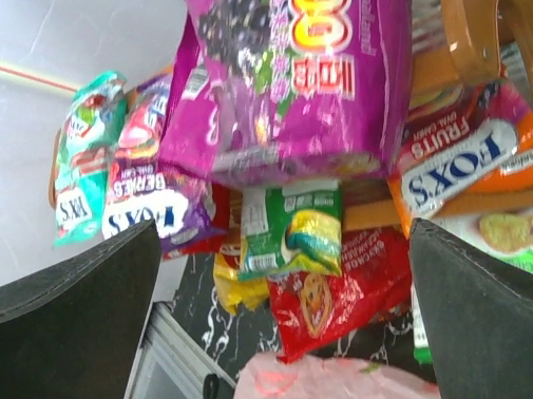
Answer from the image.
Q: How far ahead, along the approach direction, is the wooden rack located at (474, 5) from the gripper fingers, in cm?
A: 11.3 cm.
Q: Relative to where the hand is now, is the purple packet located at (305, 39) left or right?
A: Right.
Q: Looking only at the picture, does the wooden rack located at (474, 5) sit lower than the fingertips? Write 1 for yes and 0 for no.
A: 0.
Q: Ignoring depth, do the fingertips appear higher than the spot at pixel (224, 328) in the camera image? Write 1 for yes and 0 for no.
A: 1.
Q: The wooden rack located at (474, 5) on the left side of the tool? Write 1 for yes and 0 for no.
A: 0
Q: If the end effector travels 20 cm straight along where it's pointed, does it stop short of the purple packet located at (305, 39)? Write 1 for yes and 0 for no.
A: 0
